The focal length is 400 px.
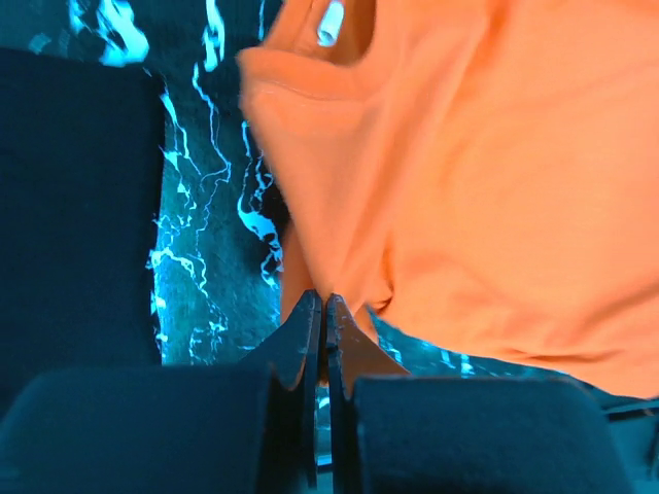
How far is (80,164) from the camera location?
0.763 ft

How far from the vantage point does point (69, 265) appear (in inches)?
9.38

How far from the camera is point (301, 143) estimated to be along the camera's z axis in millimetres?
206

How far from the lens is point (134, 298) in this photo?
0.853 ft

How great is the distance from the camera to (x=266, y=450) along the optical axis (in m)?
0.044

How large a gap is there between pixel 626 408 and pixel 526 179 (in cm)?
30.2

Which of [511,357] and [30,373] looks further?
[511,357]

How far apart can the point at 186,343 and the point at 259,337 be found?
5.2 cm

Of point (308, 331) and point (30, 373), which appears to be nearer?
point (308, 331)

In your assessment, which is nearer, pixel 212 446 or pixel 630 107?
pixel 212 446

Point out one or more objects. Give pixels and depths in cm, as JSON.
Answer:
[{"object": "plain black folded t-shirt", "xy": [72, 206], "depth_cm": 23.4}, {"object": "cloth", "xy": [474, 185], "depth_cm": 31.7}]

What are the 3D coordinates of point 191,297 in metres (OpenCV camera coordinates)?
(-0.098, 0.033, 0.281)

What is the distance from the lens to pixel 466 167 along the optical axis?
1.018ft

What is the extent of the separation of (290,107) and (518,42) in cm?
18.8

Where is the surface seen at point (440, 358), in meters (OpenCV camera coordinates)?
(0.095, 0.094, 0.350)

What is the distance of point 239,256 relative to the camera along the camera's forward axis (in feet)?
0.933

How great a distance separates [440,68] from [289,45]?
3.82 inches

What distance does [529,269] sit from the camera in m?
0.345
